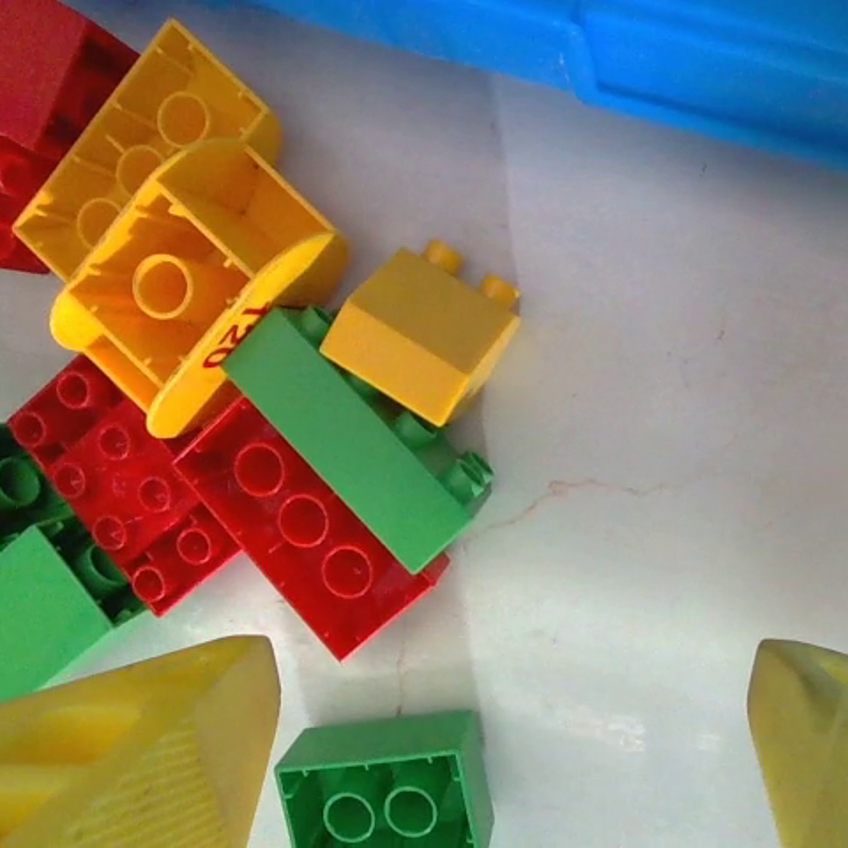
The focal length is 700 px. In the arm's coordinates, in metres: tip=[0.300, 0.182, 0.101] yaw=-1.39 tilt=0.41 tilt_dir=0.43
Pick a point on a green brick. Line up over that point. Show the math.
Green brick: pixel (393, 467)
Where the gripper would land: (550, 532)
Error right in the image ≈ -0.032 m
Error up in the image ≈ 0.020 m
Image right, in the arm's axes = (cos(yaw), sin(yaw)) = (cos(-1.39), sin(-1.39)) = (0.180, -0.984)
Image up, in the arm's axes = (-sin(yaw), cos(yaw)) = (0.984, 0.180)
Move = error right × image right + error up × image up = -0.032 × (0.180, -0.984) + 0.020 × (0.984, 0.180) = (0.014, 0.035) m
Target = tip + move = (0.300, 0.182) + (0.014, 0.035) = (0.314, 0.217) m
Distance to move = √(0.014² + 0.035²) = 0.038 m
Lined up already (within 0.02 m)? 0.038 ≥ 0.02, so no
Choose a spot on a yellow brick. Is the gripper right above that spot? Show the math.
Yellow brick: pixel (421, 334)
Where the gripper would land: (550, 532)
Error right in the image ≈ -0.026 m
Error up in the image ≈ 0.048 m
Image right, in the arm's axes = (cos(yaw), sin(yaw)) = (cos(-1.39), sin(-1.39)) = (0.180, -0.984)
Image up, in the arm's axes = (-sin(yaw), cos(yaw)) = (0.984, 0.180)
Move = error right × image right + error up × image up = -0.026 × (0.180, -0.984) + 0.048 × (0.984, 0.180) = (0.043, 0.034) m
Target = tip + move = (0.300, 0.182) + (0.043, 0.034) = (0.343, 0.216) m
Distance to move = √(0.043² + 0.034²) = 0.055 m
Lined up (within 0.02 m)? 0.055 ≥ 0.02, so no
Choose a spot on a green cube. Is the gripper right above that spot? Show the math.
Green cube: pixel (52, 592)
Where the gripper would land: (550, 532)
Error right in the image ≈ -0.116 m
Error up in the image ≈ -0.011 m
Image right, in the arm's axes = (cos(yaw), sin(yaw)) = (cos(-1.39), sin(-1.39)) = (0.180, -0.984)
Image up, in the arm's axes = (-sin(yaw), cos(yaw)) = (0.984, 0.180)
Move = error right × image right + error up × image up = -0.116 × (0.180, -0.984) + (-0.011) × (0.984, 0.180) = (-0.032, 0.112) m
Target = tip + move = (0.300, 0.182) + (-0.032, 0.112) = (0.268, 0.294) m
Distance to move = √((-0.032)² + 0.112²) = 0.116 m
Lined up (within 0.02 m)? 0.116 ≥ 0.02, so no
